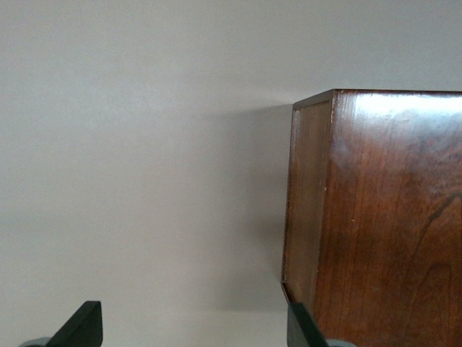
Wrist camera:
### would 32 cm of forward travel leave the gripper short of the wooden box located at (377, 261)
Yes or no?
No

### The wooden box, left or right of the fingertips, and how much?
Right 21.4 cm

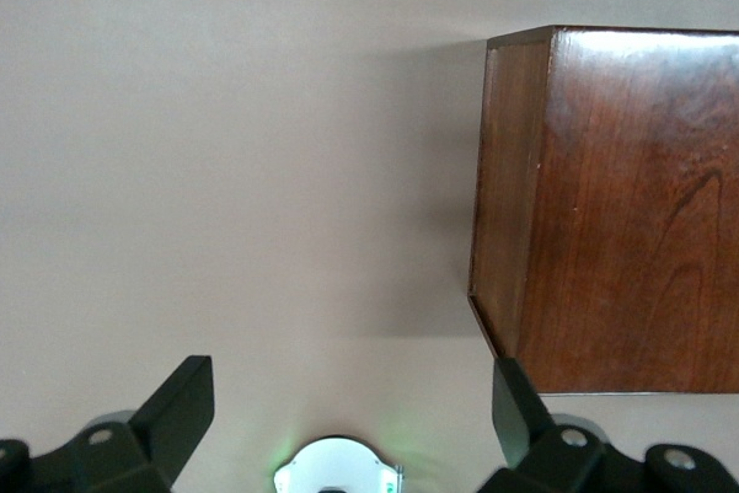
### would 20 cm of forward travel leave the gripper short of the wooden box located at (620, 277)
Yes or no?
Yes

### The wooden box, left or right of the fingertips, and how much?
Right 22.9 cm

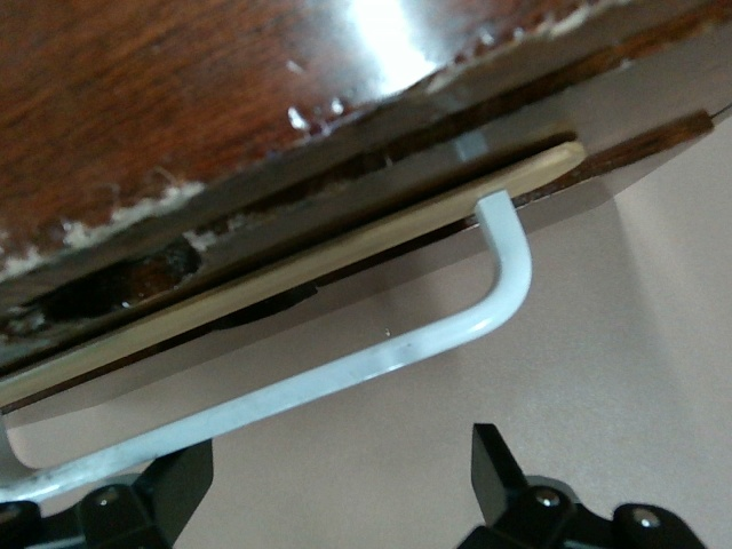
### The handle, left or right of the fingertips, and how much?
Left 8.4 cm

